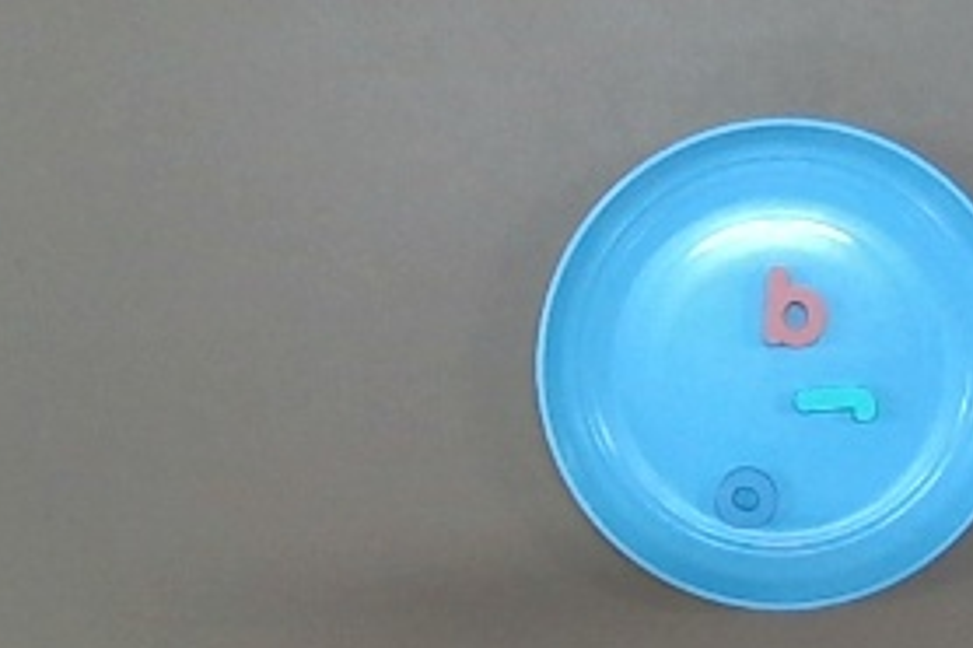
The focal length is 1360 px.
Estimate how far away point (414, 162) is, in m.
0.565
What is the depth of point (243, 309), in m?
0.574
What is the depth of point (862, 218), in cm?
55.2
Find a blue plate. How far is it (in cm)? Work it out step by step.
Location: (782, 334)
Edges: (784, 120), (784, 607)
Size in pixels = 607 - 120 = 487 px
Real size ≈ 19.6 cm
Distance = focal length · real size / size in pixels = 1360 · 19.6 / 487 = 54.7 cm
